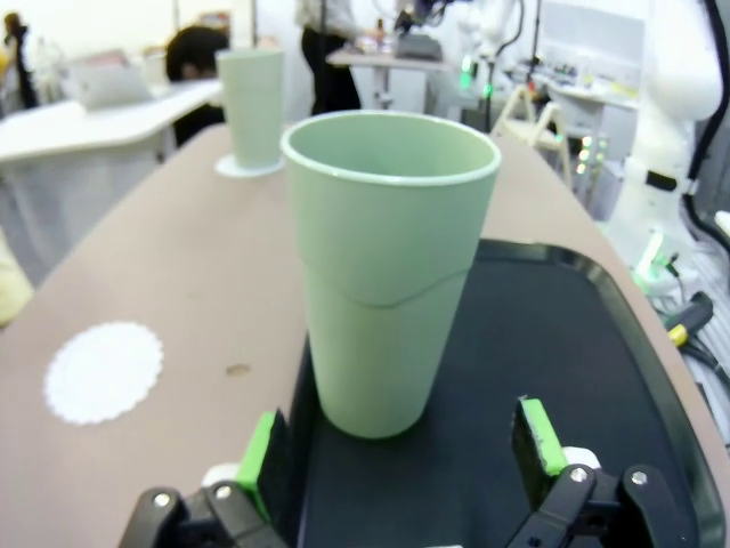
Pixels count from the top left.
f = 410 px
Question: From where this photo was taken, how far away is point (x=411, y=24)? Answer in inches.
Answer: about 71.1 in

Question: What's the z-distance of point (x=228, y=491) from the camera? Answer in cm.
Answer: about 8.6 cm

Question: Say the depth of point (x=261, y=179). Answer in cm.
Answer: about 51.2 cm

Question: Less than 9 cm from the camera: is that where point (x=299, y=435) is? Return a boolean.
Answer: false

